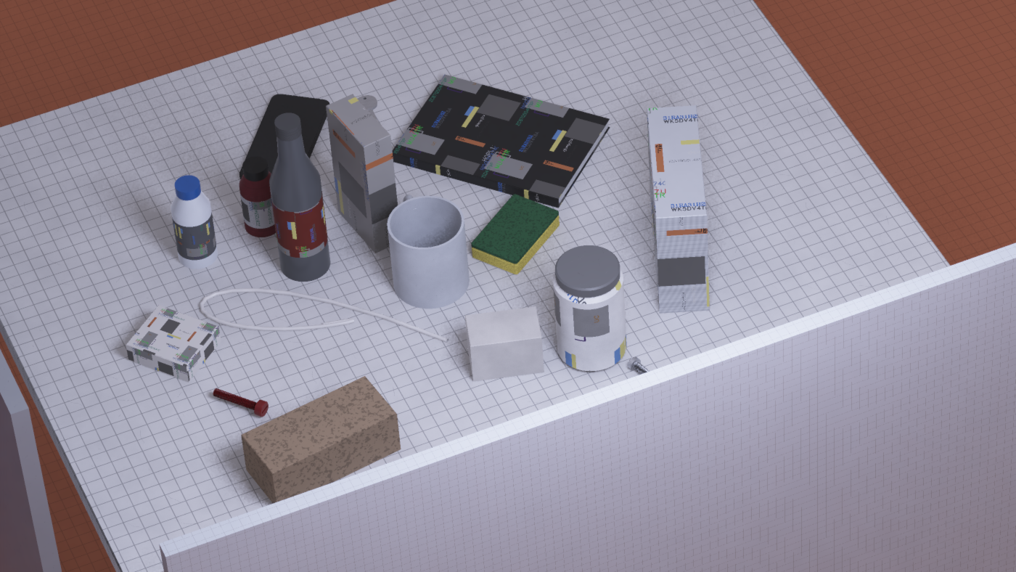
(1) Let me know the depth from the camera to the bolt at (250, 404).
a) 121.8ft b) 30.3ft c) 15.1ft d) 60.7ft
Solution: c
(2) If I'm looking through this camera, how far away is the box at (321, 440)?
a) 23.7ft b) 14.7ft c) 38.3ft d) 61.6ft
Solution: b
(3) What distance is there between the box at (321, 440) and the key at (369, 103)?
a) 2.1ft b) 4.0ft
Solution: a
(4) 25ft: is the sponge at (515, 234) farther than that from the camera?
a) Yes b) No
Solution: b
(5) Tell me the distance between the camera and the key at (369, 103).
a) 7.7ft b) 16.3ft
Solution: b
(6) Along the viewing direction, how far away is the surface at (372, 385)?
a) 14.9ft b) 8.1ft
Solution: a
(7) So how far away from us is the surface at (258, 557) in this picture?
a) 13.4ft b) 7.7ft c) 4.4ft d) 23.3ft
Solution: a
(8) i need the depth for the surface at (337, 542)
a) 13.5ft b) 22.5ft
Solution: a
